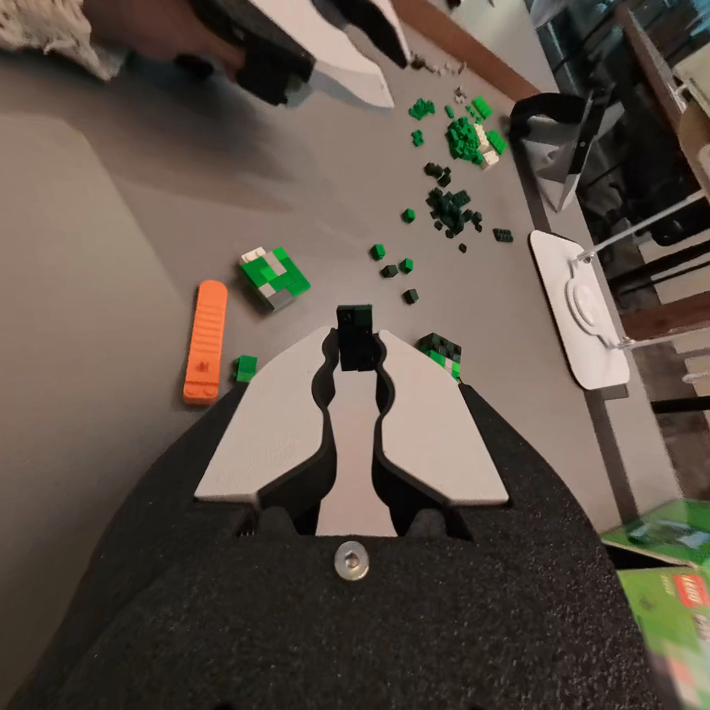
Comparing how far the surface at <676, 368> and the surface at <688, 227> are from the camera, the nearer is the surface at <688, 227>.
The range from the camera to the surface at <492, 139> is 16.8 inches.
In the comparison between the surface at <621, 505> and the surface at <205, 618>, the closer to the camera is the surface at <205, 618>.
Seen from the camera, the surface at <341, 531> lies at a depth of 7.1 inches.
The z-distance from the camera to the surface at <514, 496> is 2.5 inches.
